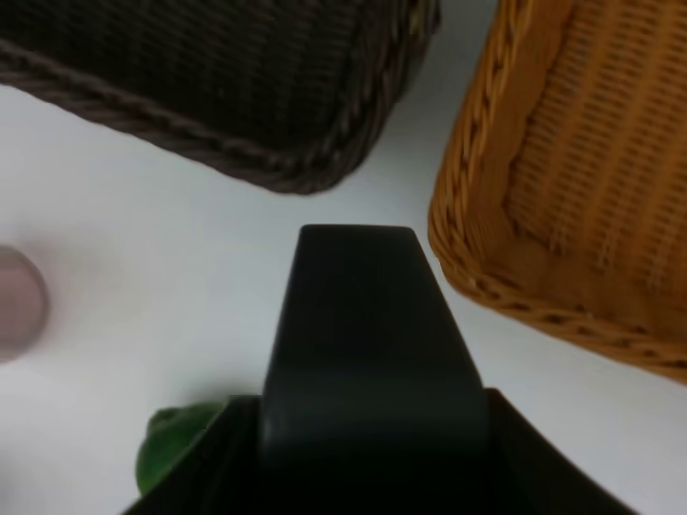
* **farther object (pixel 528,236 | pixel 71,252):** Pixel 71,252.
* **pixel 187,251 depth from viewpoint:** 361 mm.
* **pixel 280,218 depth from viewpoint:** 355 mm.
